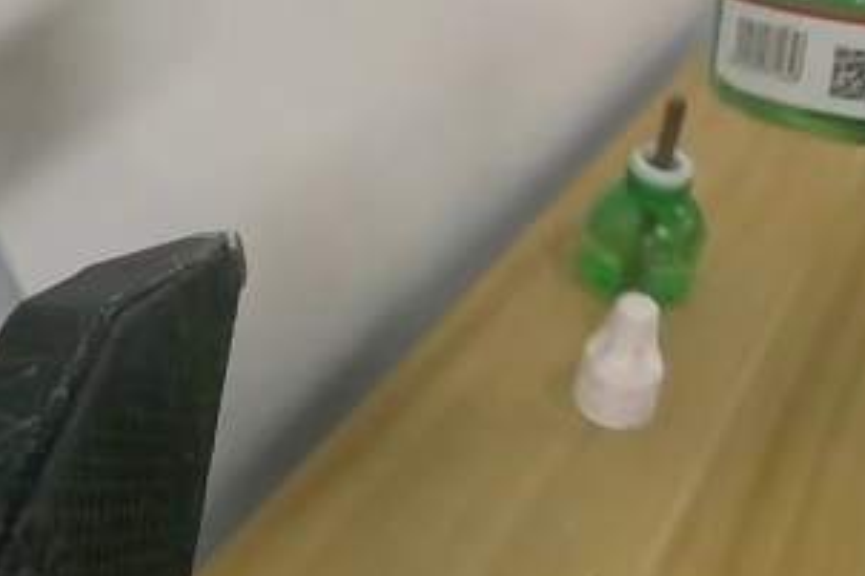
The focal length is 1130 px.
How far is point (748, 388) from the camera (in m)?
0.350
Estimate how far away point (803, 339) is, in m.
0.373
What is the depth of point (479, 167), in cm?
38.7
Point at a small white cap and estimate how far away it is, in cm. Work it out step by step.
Position in the image: (622, 365)
Edges: (585, 349), (662, 372)
Size in the image = sqrt((662 - 585)^2 + (372 - 349)^2) = 80 px
Real size: about 2.4 cm
Depth = focal length * real size / size in the image = 1130 * 2.4 / 80 = 33.9 cm
